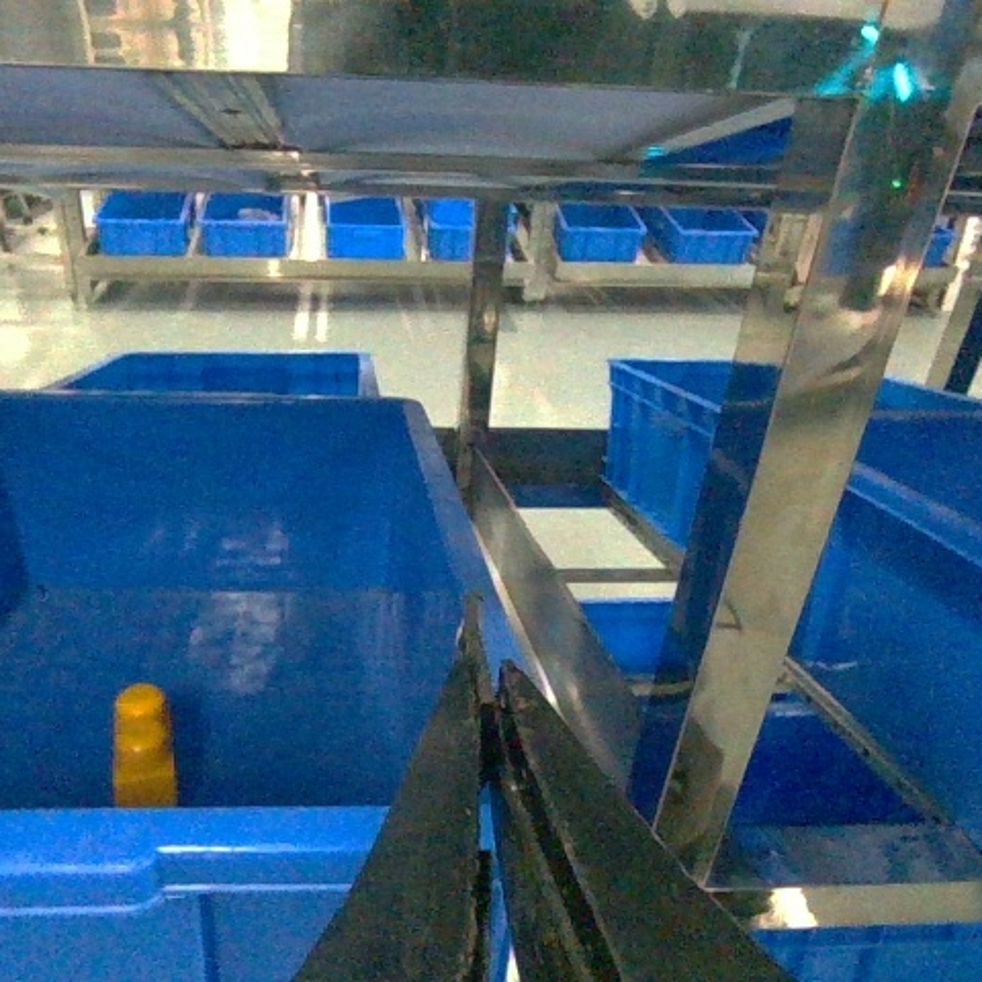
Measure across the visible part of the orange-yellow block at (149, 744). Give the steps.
Real size ~ 2.8 cm
Opposite edges: (115, 744), (170, 744)
Apparent size = 170 - 115 = 55 px
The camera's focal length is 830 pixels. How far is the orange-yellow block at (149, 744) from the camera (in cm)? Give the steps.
Depth = focal length * real size / apparent size = 830 * 2.8 / 55 = 42.3 cm
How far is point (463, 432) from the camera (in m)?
1.103
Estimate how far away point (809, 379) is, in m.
0.284
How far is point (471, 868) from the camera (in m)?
0.069
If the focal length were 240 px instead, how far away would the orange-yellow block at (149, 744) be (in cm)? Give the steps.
Depth = focal length * real size / apparent size = 240 * 2.8 / 55 = 12.2 cm
